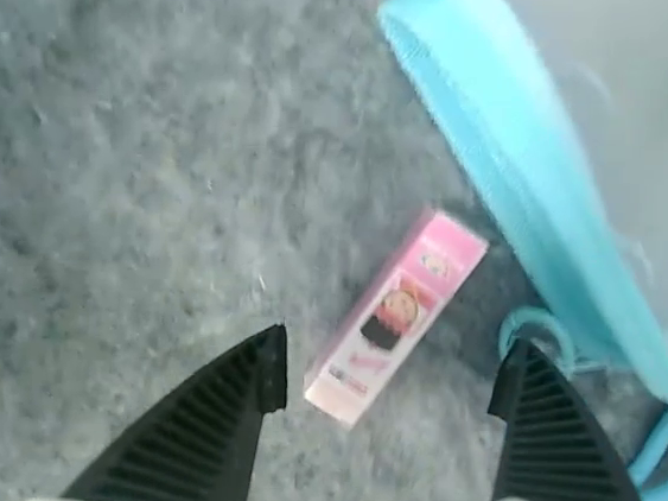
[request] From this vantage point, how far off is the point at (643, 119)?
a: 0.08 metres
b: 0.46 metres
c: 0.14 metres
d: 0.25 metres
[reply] c
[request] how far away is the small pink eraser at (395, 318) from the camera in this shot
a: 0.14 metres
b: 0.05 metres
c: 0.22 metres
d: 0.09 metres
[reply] a
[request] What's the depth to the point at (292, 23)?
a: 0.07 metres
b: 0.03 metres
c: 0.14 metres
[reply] c
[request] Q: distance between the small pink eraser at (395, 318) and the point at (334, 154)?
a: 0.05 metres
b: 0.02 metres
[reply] a
